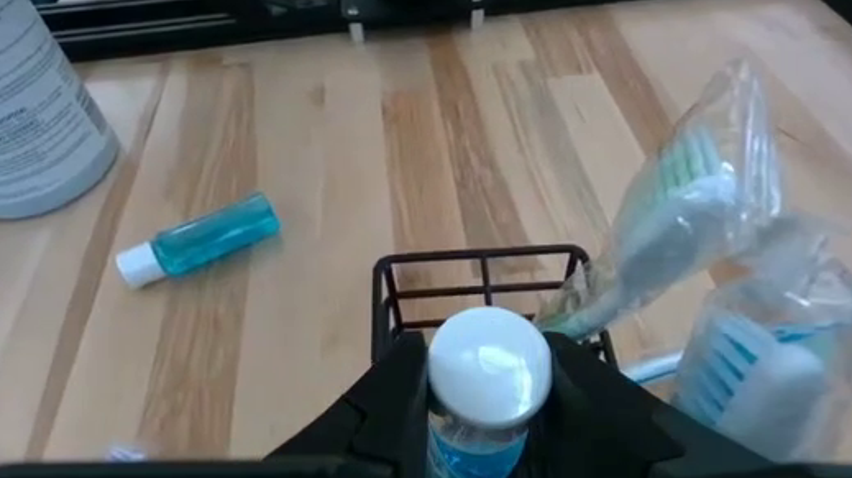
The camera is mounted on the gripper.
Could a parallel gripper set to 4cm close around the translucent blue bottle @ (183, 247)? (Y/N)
Y
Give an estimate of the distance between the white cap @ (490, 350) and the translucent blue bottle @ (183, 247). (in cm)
26.3cm
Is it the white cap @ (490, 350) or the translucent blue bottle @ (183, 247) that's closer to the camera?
the white cap
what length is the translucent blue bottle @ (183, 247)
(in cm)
9.1cm
